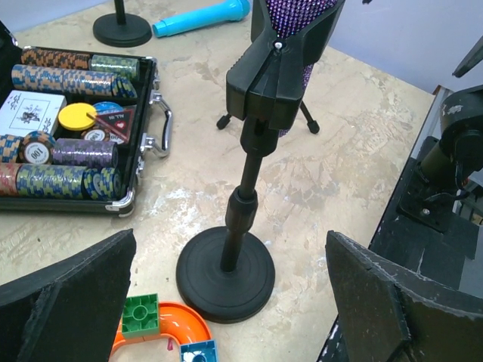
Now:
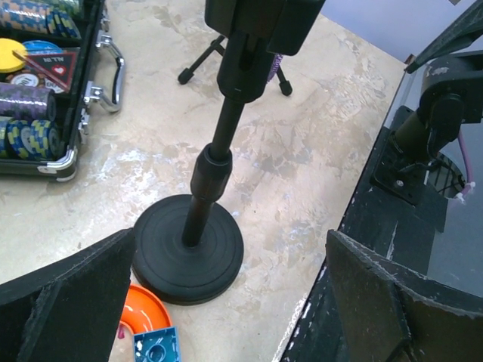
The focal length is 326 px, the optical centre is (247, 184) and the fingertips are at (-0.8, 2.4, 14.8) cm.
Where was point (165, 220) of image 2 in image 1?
[206, 249]
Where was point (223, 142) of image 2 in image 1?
[248, 185]
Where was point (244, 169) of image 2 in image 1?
[275, 203]
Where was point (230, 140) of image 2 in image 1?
[254, 182]
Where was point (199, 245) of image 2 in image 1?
[235, 270]
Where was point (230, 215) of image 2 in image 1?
[263, 244]
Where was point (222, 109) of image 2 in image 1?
[245, 161]
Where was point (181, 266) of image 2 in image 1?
[220, 288]
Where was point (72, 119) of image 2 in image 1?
[131, 165]
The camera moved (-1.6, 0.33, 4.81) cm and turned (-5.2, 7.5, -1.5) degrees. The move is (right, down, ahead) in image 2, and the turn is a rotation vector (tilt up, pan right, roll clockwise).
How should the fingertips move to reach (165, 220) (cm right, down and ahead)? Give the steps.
Match in image 1: (206, 249)
Lens distortion: small
Without the rotation = (206, 249) rotated by (5.2, -7.5, 1.5) degrees = (161, 218)
Shift in x = 161 − 165 = -4 px, too small to triangulate
Depth by eye ≈ 31.3 cm
Right of the camera = (x − centre x) × depth / focal length = (165 − 247) × 31.3 / 326 = -7.9 cm
Down from the camera = (y − centre y) × depth / focal length = (220 − 184) × 31.3 / 326 = 3.5 cm
Offset = (right, down, depth) − fingertips = (-7.9, 3.5, 31.3) − (-0.8, 2.4, 14.8) = (-7.1, 1.1, 16.5) cm
If I closed now, would that point be between the fingertips? no
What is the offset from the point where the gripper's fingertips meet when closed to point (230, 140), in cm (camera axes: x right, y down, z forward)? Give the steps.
Match in image 1: (254, 182)
Lens distortion: small
Without the rotation = (254, 182) rotated by (5.2, -7.5, 1.5) degrees = (212, 152)
Shift in x = 212 − 230 = -18 px
Pixels from centre = 212 − 247 = -35 px
Depth = (focal length × move right − pixels from centre × move ahead) / shift = (326 × (-1.6) − (-35) × 4.81) / (-18) = (-521.6 − (-168.35)) / (-18) = -353.25 / (-18) = 19.6 cm
Right of the camera = (x − centre x) × depth / focal length = (230 − 247) × 19.6 / 326 = -1.0 cm
Down from the camera = (y − centre y) × depth / focal length = (140 − 184) × 19.6 / 326 = -2.6 cm
Offset = (right, down, depth) − fingertips = (-1.0, -2.6, 19.6) − (-0.8, 2.4, 14.8) = (-0.2, -5.0, 4.8) cm
If I closed now, would that point be between the fingertips? no
